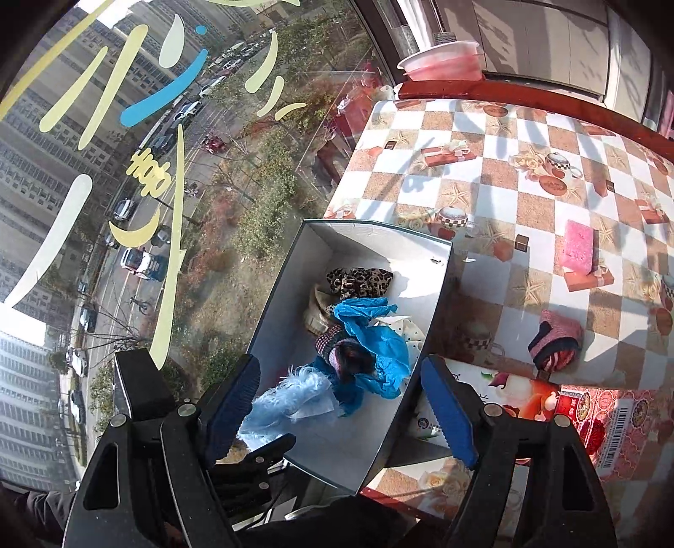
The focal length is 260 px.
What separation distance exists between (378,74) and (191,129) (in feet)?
3.07

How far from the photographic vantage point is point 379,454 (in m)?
0.22

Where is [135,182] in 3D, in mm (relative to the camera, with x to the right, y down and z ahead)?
(-289, -150, 261)

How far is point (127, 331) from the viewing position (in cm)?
29.4

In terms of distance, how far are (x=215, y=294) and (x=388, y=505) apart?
1.452 ft

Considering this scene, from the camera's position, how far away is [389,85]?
0.97 metres

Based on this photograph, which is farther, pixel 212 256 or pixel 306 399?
pixel 212 256

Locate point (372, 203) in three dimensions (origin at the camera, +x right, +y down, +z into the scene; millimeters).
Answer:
(56, -146, 429)

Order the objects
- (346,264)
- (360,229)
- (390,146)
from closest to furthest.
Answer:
(360,229)
(346,264)
(390,146)

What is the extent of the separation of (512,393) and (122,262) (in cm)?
50.5

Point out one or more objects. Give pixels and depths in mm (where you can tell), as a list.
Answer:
- bright blue cloth [379, 342]: 268 mm
- pink sponge [577, 247]
- white open box [287, 295]: 353 mm
- pink knitted slipper [556, 344]: 209 mm
- leopard-print cloth [358, 280]: 345 mm

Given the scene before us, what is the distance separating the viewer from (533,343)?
0.778 feet

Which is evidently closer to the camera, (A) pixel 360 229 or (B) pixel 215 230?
(A) pixel 360 229

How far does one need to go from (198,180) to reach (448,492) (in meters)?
0.58

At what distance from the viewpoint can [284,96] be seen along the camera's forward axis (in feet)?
1.50

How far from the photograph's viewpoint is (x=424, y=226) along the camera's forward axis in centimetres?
37.4

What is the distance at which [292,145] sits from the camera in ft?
1.71

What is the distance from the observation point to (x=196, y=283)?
39.4 centimetres
